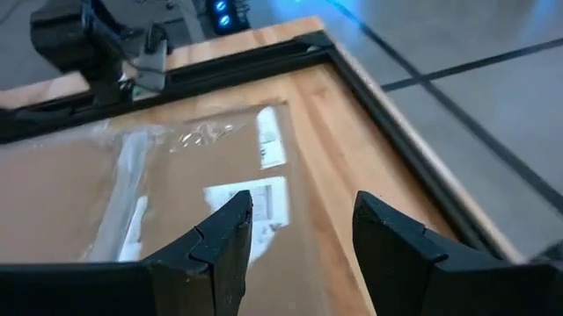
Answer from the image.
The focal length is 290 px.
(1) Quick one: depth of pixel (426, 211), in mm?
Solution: 275 millimeters
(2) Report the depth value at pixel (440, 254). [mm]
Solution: 62 millimeters
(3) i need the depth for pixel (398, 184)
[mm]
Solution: 298 millimeters
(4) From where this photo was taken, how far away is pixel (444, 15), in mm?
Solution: 2017 millimeters
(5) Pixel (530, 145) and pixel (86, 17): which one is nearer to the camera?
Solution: pixel (86, 17)
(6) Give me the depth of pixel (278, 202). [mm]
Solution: 305 millimeters
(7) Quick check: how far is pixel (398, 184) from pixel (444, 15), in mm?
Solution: 2261 millimeters
